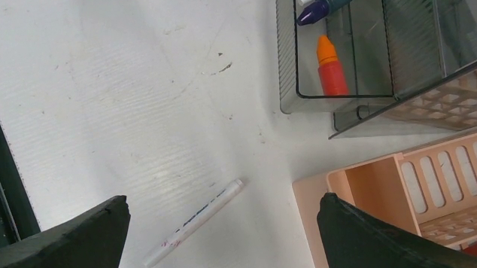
1. Which direction, left or right, in the camera's frame, would you tell someone to slide the gripper so it sits level with the orange bottle seen at 330,69 side to side? Return JSON.
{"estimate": "right"}
2. Sliding the camera sideways to get the peach file rack seen at 454,190 out of the shot quickest, which way should it move, right or left? Return JSON.
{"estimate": "left"}
3. If grasping right here misses the orange bottle seen at 330,69, was the gripper too far to the left or right in the camera view? Return JSON.
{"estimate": "left"}
